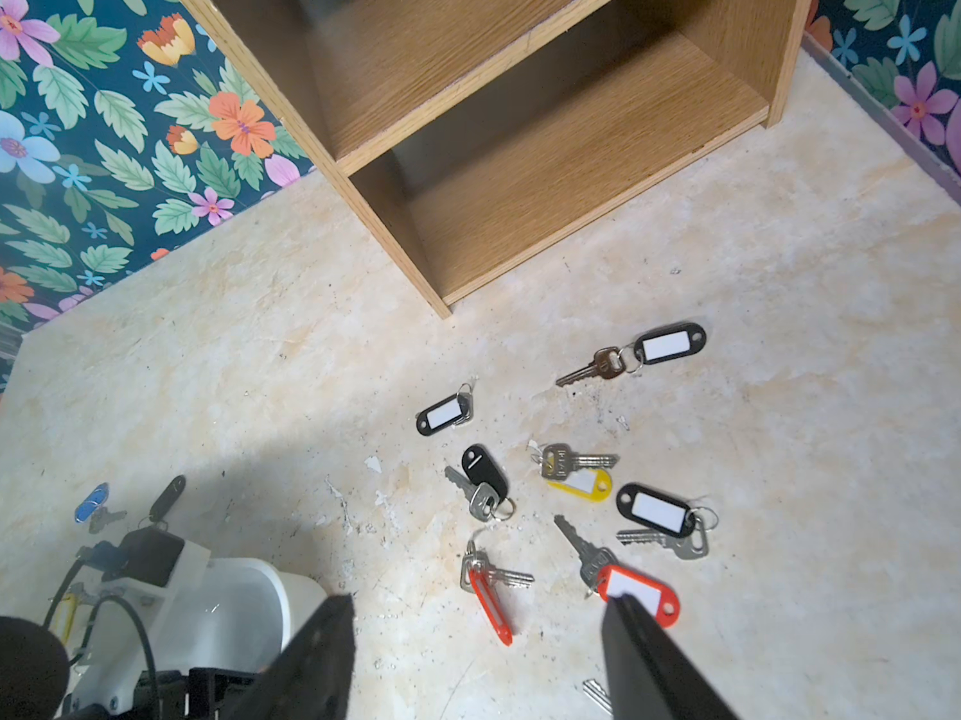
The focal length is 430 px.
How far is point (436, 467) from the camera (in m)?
0.350
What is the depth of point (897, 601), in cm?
22.4
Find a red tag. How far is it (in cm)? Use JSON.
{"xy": [620, 581], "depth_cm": 27.0}
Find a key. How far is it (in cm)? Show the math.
Pixel: (607, 364)
Edges: (555, 381), (621, 358)
Apparent span = √((621 - 555)² + (381 - 358)²) = 70 px
Actual span ≈ 5.1 cm
Depth = focal length · actual span / apparent span = 430 · 5.1 / 70 = 31.3 cm
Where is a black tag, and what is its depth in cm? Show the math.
Pixel: (482, 471)
Edges: (466, 450), (504, 500)
Apparent span = √((504 - 466)² + (500 - 450)²) = 63 px
Actual span ≈ 4.7 cm
Depth = focal length · actual span / apparent span = 430 · 4.7 / 63 = 32.1 cm
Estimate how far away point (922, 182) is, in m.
0.297
